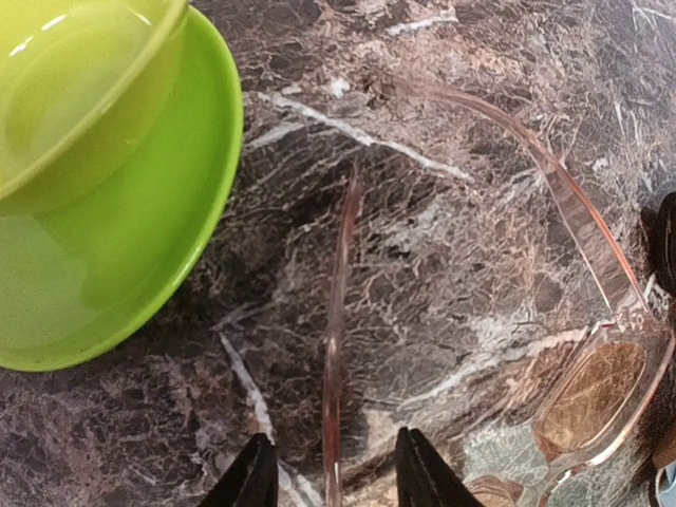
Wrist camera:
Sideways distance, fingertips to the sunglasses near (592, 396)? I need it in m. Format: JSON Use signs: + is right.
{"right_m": 0.117}

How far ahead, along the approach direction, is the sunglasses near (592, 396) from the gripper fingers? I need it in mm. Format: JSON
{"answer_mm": 28}

